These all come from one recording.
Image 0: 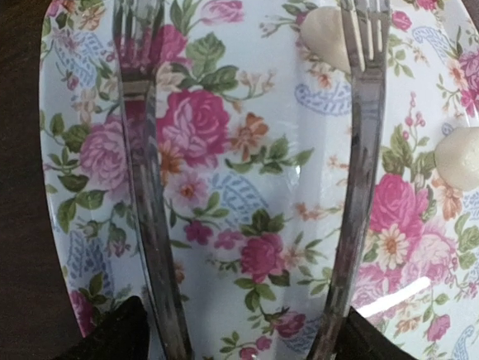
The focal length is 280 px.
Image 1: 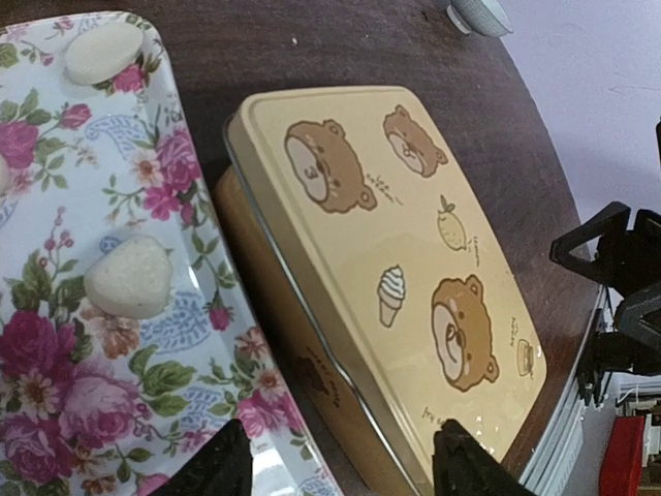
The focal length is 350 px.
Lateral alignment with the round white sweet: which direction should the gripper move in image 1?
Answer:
left
